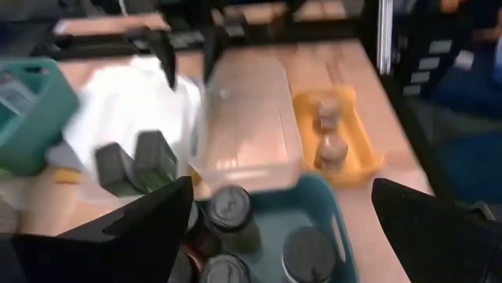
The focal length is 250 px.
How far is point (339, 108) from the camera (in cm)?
37.0
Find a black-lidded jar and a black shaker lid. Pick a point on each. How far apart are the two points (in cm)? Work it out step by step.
Black-lidded jar: at (230, 216), depth ~ 23.7 cm
Black shaker lid: at (309, 255), depth ~ 20.9 cm
Gap in the image plane ~ 7.1 cm
Depth gap = 23.7 - 20.9 = 2.8 cm
Total distance = sqrt(gap in the image plane**2 + depth gap**2) = sqrt(7.1**2 + 2.8**2) = 7.6 cm
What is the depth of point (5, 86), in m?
0.415
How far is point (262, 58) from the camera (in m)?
0.541
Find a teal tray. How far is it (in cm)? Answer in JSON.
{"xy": [288, 209], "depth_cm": 33.8}
